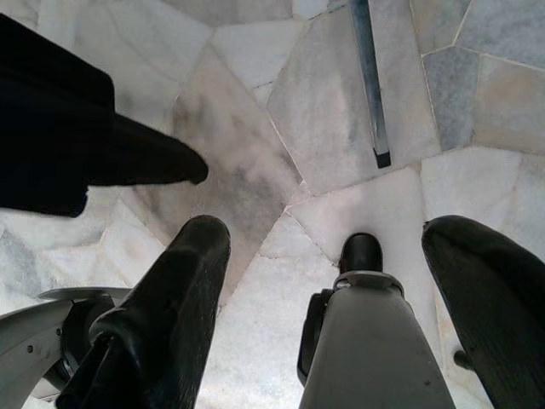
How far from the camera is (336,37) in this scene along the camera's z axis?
619mm

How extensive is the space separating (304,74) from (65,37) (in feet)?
1.865

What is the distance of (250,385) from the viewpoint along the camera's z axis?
670 mm

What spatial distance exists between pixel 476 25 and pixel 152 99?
0.615 meters

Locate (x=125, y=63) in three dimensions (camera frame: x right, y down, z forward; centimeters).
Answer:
(-31.6, -29.7, 73.4)

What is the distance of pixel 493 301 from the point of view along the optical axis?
71 millimetres

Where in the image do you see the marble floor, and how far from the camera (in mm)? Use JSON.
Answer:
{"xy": [256, 169], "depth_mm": 661}

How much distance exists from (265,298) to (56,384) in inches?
14.50

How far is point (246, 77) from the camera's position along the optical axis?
2.179ft

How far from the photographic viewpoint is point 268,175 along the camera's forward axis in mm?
655

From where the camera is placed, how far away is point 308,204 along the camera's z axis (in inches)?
25.11

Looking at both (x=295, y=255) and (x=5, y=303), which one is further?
(x=5, y=303)

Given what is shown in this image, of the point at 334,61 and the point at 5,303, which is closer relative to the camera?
the point at 334,61

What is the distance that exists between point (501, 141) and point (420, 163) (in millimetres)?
132

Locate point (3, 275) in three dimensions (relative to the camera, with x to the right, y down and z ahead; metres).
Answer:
(-0.653, 0.179, 0.832)

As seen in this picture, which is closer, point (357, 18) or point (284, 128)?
point (357, 18)

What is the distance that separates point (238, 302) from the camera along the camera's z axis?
2.211ft

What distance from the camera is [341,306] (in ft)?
0.817
